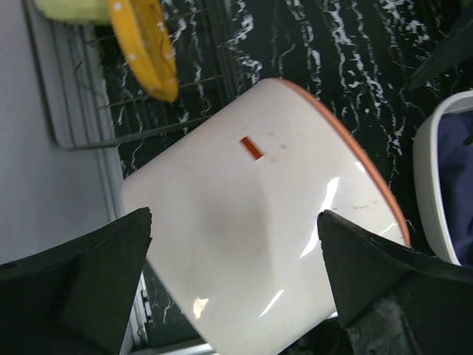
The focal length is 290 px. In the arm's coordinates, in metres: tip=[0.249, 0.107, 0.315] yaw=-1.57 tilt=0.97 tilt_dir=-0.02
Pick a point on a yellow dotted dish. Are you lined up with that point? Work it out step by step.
Yellow dotted dish: pixel (155, 49)
Spot straight below the gripper: (231, 215)
Offset right in the image ≈ -0.105 m
Offset up in the image ≈ 0.224 m
Image right, in the arm's axes = (cos(yaw), sin(yaw)) = (cos(-1.57), sin(-1.57)) = (0.001, -1.000)
Image up, in the arm's axes = (-sin(yaw), cos(yaw)) = (1.000, 0.001)
Move = offset right * image right + offset up * image up = -0.105 * (0.001, -1.000) + 0.224 * (1.000, 0.001) = (0.224, 0.105) m
Goal = tip + move = (0.249, 0.107) + (0.224, 0.105) = (0.473, 0.212) m
Distance to move = sqrt(0.224^2 + 0.105^2) = 0.247 m
Lined up (within 0.02 m)? 0.247 >= 0.02, so no
